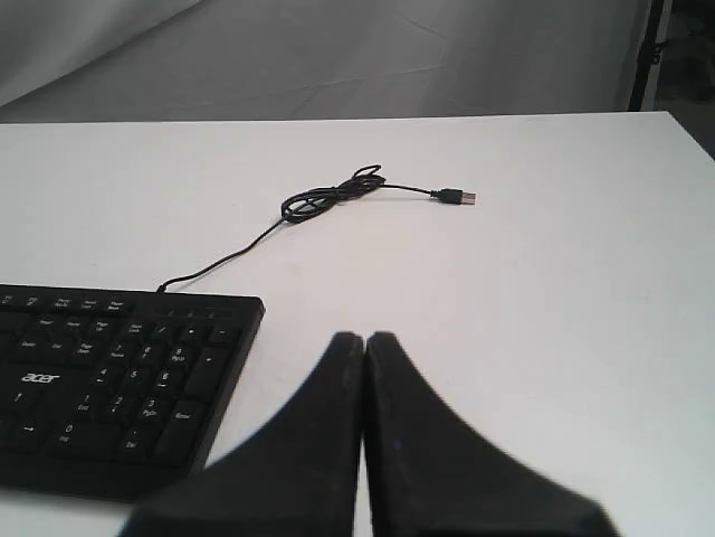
Sideways adjustment for the keyboard located at x=117, y=379? Spell it out. Answer: five inches left
Along the direction of approach, how far does the keyboard located at x=117, y=379 lie ahead of the tips? Spell it out. Answer: seven inches
